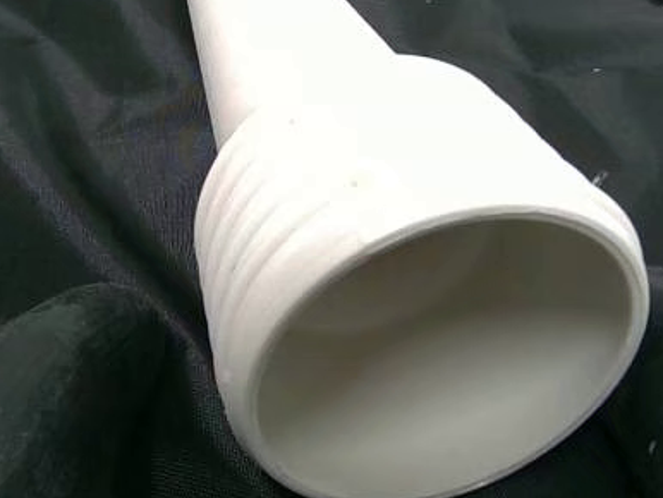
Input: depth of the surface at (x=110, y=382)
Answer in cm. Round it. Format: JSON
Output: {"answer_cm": 8}
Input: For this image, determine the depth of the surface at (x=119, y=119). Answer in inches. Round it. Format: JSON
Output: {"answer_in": 5}
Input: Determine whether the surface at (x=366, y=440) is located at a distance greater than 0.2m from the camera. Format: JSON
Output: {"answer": false}
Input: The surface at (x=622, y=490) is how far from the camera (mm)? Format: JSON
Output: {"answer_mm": 85}
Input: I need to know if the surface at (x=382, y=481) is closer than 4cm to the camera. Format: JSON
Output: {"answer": false}
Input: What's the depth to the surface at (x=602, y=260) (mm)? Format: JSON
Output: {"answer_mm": 77}
